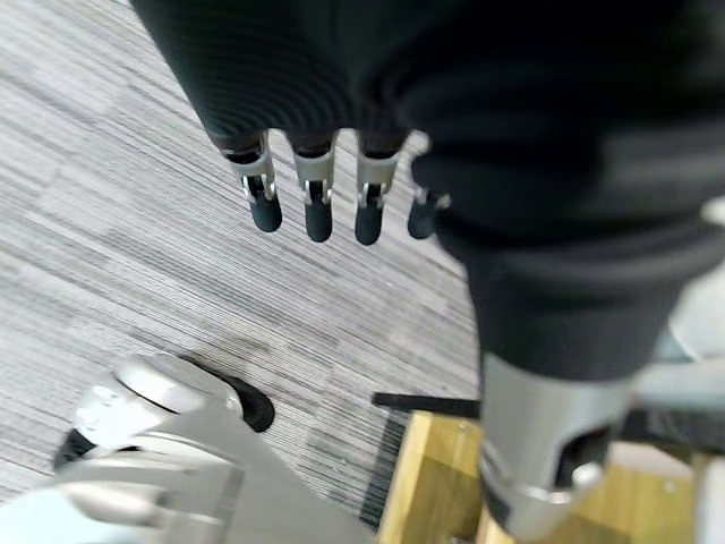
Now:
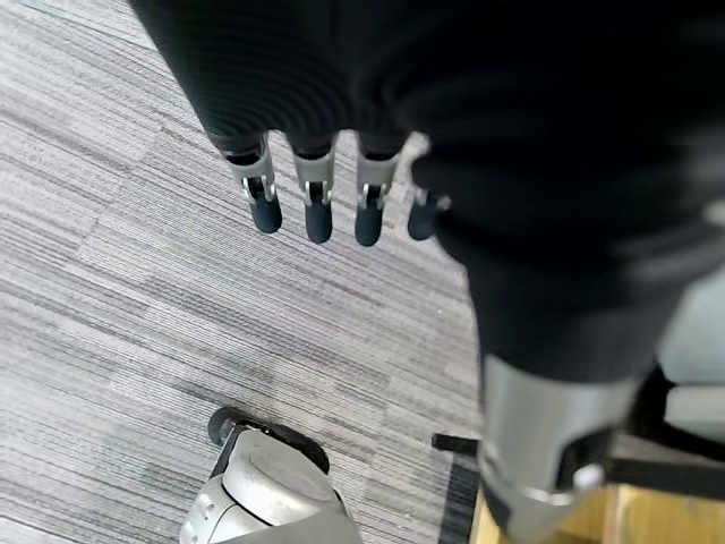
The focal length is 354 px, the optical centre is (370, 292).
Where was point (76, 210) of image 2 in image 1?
[38, 159]
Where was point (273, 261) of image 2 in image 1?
[235, 225]
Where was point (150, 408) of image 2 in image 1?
[107, 353]
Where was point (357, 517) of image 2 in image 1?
[300, 461]
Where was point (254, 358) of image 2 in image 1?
[211, 315]
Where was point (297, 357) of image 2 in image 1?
[253, 317]
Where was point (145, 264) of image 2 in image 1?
[107, 218]
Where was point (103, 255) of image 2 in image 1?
[65, 205]
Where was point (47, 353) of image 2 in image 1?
[6, 295]
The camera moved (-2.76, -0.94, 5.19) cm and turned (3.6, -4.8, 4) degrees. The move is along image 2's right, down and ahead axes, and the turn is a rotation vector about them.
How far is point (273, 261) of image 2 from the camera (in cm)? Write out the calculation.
In image 1: (235, 225)
Lens distortion: small
Corrected for the turn = (235, 225) rotated by (-3.6, 4.8, -4) degrees = (266, 258)
Parallax in x = 266 - 273 = -7 px, too small to triangulate
Depth by eye ≈ 54.3 cm
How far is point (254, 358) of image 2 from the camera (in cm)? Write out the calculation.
In image 1: (211, 315)
Lens distortion: small
Corrected for the turn = (211, 315) rotated by (-3.6, 4.8, -4) degrees = (247, 346)
Parallax in y = 346 - 358 = -12 px
Pixels from centre = 346 - 292 = 54 px
Depth = (focal length × move down - pixels from centre × move ahead) / parallax = (354 × (-0.94) - 54 × 5.19) / (-12) = (-332.76 - 280.26) / (-12) = -613.02 / (-12) = 51.1 cm
